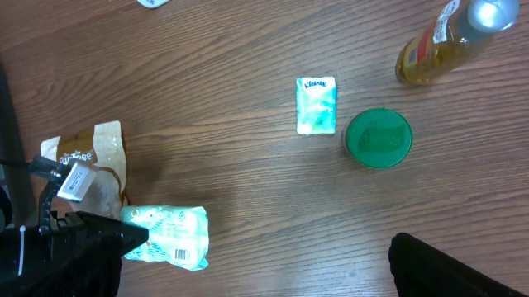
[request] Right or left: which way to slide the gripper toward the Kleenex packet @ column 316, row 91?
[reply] Right.
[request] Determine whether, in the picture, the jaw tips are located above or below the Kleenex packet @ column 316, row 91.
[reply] Below.
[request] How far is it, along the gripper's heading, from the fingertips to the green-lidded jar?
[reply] Approx. 19.2 cm.
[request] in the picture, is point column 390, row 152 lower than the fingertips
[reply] No.
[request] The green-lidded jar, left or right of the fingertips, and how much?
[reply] 12.1 cm right.
